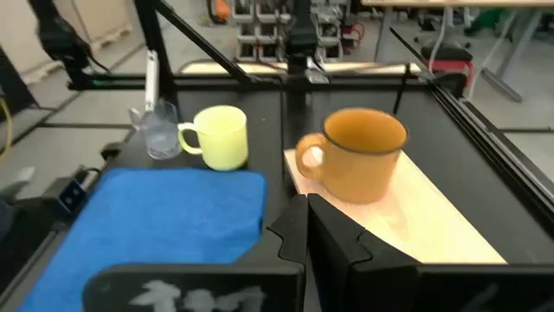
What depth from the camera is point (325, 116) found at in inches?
25.32

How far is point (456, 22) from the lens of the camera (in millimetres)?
3170

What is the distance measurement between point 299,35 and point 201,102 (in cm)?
29.1

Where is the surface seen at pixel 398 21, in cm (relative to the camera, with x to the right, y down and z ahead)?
(165.3, -184.9, 377.1)

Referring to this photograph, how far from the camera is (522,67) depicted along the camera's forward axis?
3066 mm

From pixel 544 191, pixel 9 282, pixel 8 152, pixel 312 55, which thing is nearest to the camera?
pixel 9 282

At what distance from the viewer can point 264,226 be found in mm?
412

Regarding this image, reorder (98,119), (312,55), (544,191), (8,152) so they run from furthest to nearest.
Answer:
(98,119) → (8,152) → (312,55) → (544,191)

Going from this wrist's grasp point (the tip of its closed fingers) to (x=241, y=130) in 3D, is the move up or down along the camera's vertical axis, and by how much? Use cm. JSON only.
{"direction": "up", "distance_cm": 6.1}

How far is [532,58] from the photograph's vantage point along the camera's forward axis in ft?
10.604

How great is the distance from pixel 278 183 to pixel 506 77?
3417 millimetres

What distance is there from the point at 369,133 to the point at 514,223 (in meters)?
0.259

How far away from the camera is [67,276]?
0.347m

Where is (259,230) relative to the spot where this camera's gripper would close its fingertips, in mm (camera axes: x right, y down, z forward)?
(-38, 90, 295)

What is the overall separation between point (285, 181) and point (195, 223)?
0.533 feet

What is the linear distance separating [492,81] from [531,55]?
1154 mm

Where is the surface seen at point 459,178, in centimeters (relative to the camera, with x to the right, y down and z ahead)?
(31.7, 4.0, 48.2)

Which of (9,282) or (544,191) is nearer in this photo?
(9,282)

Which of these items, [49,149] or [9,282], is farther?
[49,149]

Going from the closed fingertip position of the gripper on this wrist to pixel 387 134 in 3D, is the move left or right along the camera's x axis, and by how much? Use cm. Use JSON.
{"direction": "right", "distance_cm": 13.9}

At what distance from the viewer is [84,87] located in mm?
751

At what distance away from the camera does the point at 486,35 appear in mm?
3630

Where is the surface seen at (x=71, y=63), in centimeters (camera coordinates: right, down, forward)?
(-52.9, -23.7, 70.3)

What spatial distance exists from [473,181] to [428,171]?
2.88 inches

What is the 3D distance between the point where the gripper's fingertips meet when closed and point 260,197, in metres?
0.347

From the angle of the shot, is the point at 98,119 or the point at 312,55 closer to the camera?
the point at 312,55

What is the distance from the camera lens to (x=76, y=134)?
6.006 ft
